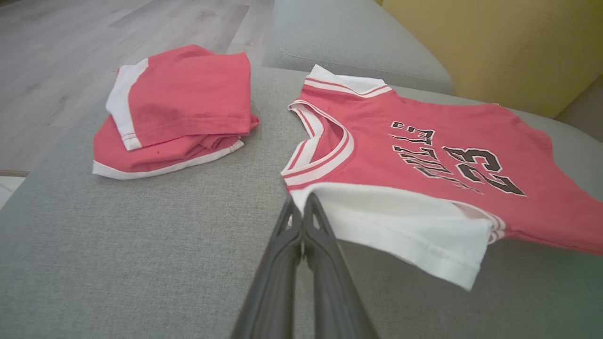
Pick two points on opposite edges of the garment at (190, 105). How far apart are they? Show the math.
Physical size: about 16.3 cm
Edges: (101, 127), (250, 91)
Size in pixels = sqrt((250 - 101)^2 + (127 - 91)^2) = 153 px
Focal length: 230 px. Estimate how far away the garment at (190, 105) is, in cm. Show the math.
Depth = focal length * physical size / size in pixels = 230 * 16.3 / 153 = 24.5 cm
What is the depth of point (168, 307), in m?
0.172
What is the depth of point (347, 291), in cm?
6.2
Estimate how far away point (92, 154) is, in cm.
24.7
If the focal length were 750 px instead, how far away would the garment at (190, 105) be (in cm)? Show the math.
Depth = focal length * physical size / size in pixels = 750 * 16.3 / 153 = 79.9 cm
